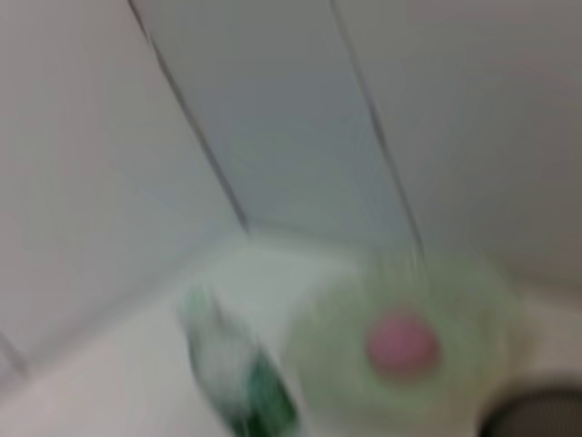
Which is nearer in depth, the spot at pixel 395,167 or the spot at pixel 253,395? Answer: the spot at pixel 253,395
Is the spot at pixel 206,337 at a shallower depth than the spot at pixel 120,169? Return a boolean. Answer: true
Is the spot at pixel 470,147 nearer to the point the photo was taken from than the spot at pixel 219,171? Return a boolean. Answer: true
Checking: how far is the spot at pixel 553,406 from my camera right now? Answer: 13.4 inches
